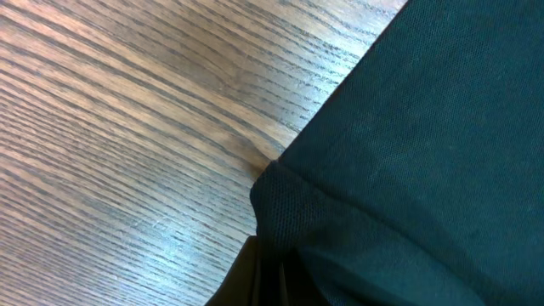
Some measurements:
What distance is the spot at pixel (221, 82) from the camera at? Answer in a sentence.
The z-distance from the camera to the spot at pixel (221, 82) is 12cm.
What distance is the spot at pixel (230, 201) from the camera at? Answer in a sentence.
The z-distance from the camera to the spot at pixel (230, 201) is 13cm.
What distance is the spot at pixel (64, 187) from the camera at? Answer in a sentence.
The z-distance from the camera to the spot at pixel (64, 187) is 13cm.
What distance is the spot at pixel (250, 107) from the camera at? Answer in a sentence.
The z-distance from the camera to the spot at pixel (250, 107) is 12cm.
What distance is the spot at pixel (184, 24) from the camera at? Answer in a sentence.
The z-distance from the camera to the spot at pixel (184, 24) is 12cm.
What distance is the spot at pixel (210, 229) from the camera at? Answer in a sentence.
The z-distance from the camera to the spot at pixel (210, 229) is 14cm.
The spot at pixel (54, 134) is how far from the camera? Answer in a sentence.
The image puts the spot at pixel (54, 134) at a depth of 12cm.
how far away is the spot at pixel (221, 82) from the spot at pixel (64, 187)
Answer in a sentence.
As the crow flies, the spot at pixel (64, 187) to the spot at pixel (221, 82) is 9cm.
